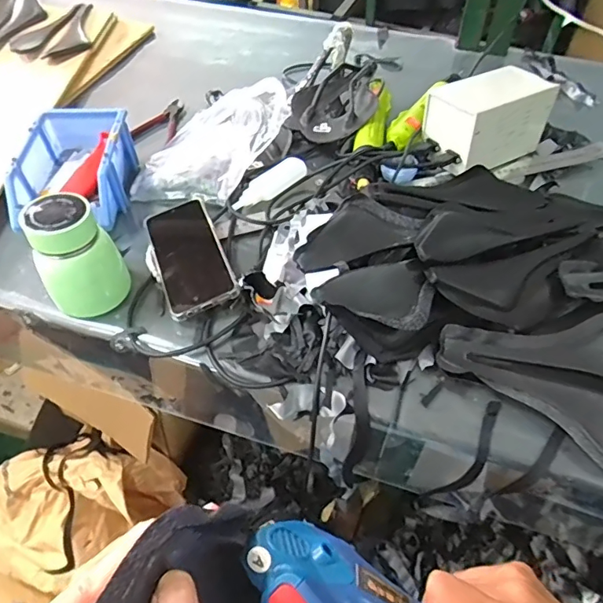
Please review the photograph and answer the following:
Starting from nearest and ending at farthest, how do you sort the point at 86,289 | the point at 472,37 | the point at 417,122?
the point at 86,289
the point at 417,122
the point at 472,37

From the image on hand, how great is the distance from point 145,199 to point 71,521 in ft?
2.34

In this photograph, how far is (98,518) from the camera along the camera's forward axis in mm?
1046

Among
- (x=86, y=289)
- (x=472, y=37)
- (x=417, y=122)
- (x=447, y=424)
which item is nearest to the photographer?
(x=447, y=424)

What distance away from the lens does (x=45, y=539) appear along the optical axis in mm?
1012

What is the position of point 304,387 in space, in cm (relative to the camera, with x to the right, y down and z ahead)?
(0.3, 8.5, 49.2)

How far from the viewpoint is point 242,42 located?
0.94m

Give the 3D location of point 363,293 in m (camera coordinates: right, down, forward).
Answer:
(0.061, -0.008, 0.487)

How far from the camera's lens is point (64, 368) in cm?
87.6

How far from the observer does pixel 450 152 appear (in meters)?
0.66

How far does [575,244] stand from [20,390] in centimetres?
126.4

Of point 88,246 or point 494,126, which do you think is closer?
point 88,246

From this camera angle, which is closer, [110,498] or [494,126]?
[494,126]

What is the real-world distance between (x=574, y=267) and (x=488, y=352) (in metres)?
0.15

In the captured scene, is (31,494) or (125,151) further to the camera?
(31,494)

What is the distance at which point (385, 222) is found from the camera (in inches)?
21.25

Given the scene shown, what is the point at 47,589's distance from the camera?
1.04m

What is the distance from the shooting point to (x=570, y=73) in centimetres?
86.9

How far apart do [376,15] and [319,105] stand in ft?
7.10

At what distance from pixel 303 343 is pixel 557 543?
0.86 meters

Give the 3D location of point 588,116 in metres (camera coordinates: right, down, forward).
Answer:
(0.459, -0.295, 0.782)

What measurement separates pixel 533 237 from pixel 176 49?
770 millimetres

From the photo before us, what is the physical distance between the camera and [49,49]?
86.6 centimetres
